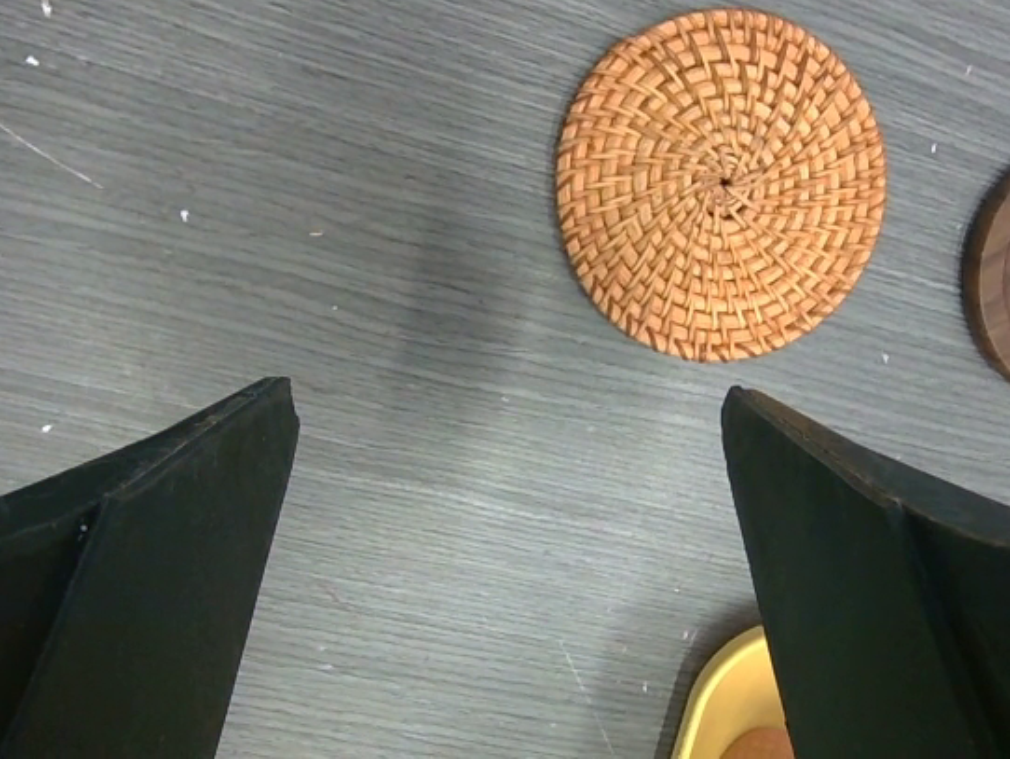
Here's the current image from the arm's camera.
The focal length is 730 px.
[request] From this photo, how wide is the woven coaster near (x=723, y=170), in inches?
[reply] 4.1 in
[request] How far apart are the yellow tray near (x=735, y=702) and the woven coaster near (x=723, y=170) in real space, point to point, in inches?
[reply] 6.8 in
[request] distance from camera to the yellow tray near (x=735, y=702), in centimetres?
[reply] 24.1 cm
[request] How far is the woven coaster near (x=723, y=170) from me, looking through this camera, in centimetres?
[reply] 22.2 cm
